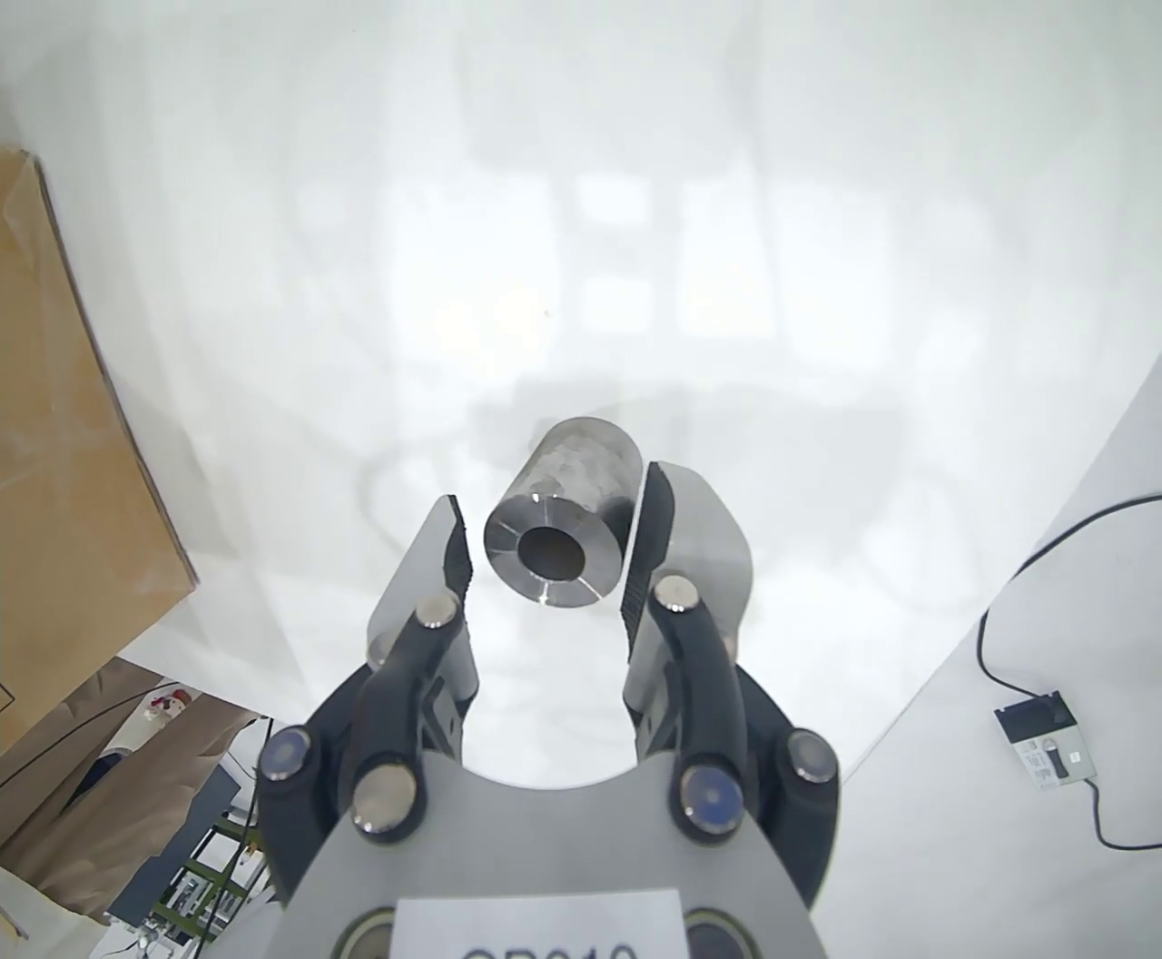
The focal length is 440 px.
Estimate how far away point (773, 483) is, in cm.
14.4
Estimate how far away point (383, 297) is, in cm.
14.3
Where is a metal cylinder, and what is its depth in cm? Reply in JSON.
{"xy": [558, 530], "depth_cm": 10.7}
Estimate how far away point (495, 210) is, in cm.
12.1
